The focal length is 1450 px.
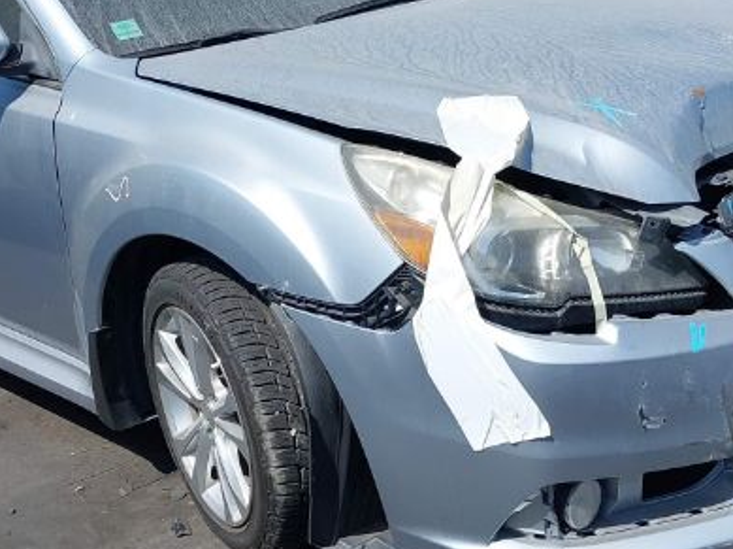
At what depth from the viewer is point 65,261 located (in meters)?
3.88

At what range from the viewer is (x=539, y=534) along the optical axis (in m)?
2.99

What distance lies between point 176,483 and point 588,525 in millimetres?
1517

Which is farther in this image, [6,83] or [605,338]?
[6,83]

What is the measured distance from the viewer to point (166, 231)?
3.45 metres

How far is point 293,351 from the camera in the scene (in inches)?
127

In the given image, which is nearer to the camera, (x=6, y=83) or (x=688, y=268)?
(x=688, y=268)

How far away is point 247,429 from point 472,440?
0.63 meters

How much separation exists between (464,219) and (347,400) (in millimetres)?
474

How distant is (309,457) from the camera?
3.27 meters

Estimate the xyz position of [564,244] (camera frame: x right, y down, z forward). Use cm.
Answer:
(40, -6, 298)

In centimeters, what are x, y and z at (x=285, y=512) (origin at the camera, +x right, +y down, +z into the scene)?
(-19, 55, 338)

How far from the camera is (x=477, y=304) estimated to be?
2.93 meters

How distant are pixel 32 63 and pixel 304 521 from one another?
146 centimetres

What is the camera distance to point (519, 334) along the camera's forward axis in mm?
2904

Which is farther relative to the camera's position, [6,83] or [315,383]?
[6,83]

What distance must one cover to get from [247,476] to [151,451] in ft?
3.03

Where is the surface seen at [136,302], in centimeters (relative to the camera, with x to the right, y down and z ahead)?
(-61, 7, 381)

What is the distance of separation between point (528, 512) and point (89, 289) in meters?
1.41

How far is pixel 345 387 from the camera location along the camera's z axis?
3.11 metres

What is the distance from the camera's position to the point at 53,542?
3.89 m
